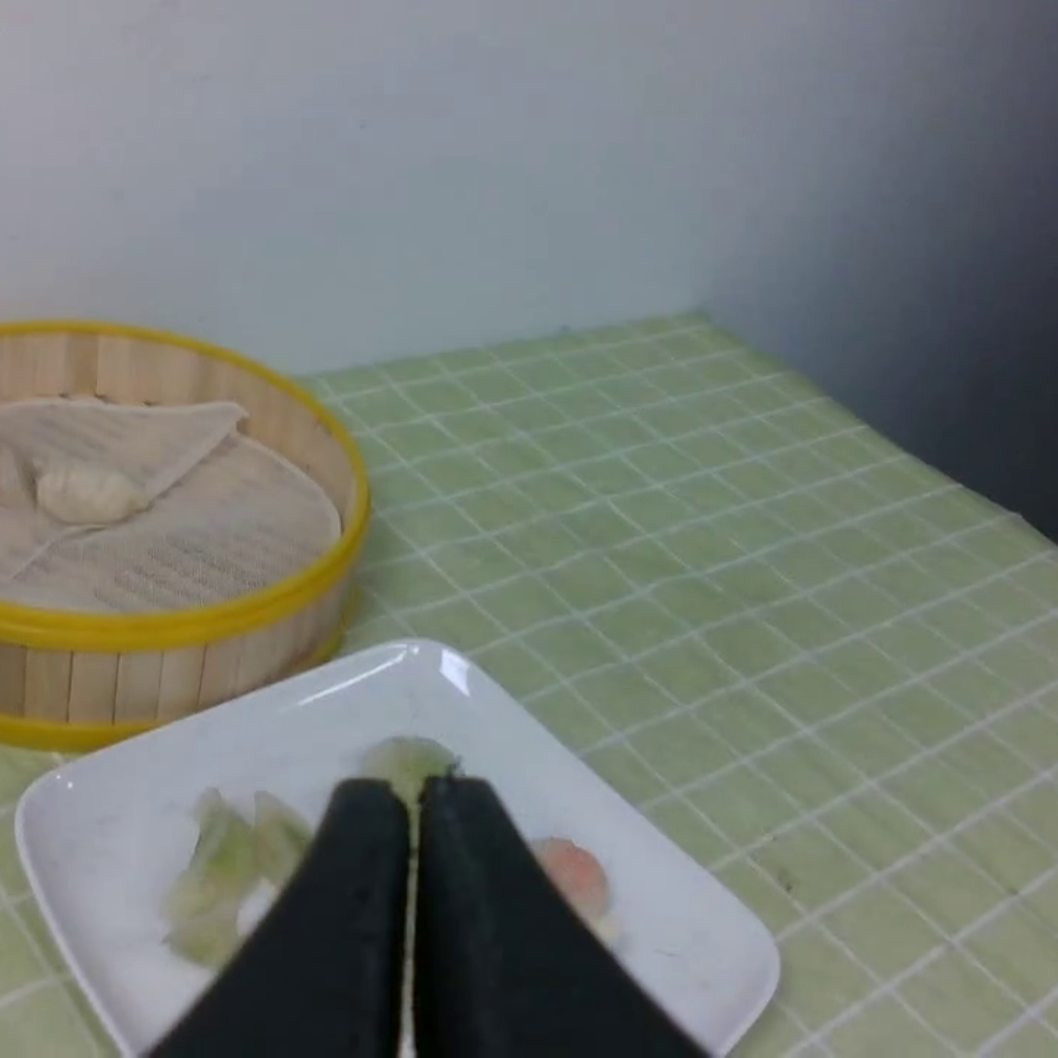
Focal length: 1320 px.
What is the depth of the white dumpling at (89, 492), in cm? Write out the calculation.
Physical size ~ 5.1 cm
Edge pixels: (36, 492), (144, 492)
Apparent size = 144 - 36 = 108 px
Depth = focal length * physical size / apparent size = 1320 * 5.1 / 108 = 62.3 cm
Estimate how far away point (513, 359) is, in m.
0.937
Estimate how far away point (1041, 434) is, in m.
1.598
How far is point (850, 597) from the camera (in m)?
0.767
